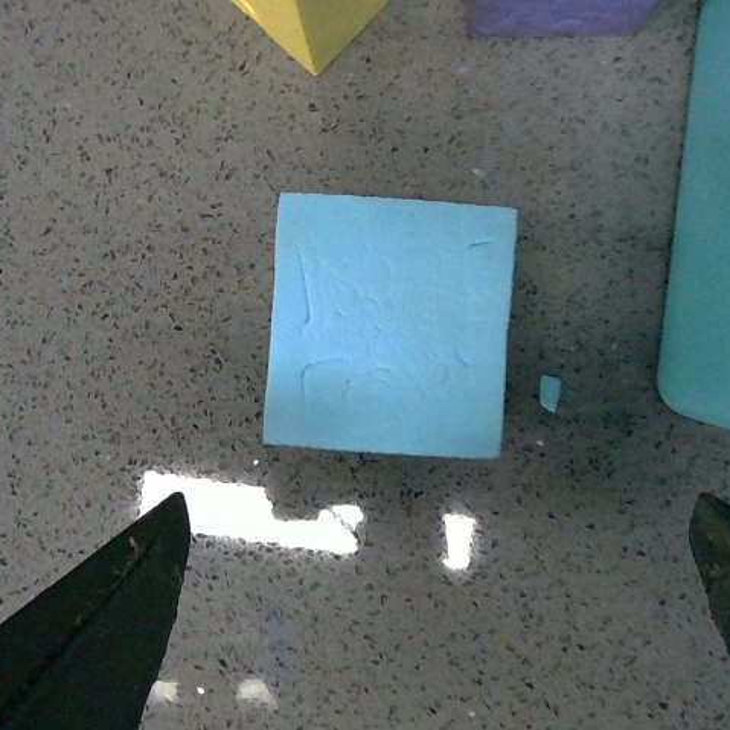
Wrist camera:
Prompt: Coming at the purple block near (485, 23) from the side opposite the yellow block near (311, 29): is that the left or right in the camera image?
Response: right

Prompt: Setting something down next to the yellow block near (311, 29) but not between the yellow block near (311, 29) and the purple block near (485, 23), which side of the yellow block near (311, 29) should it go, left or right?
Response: left

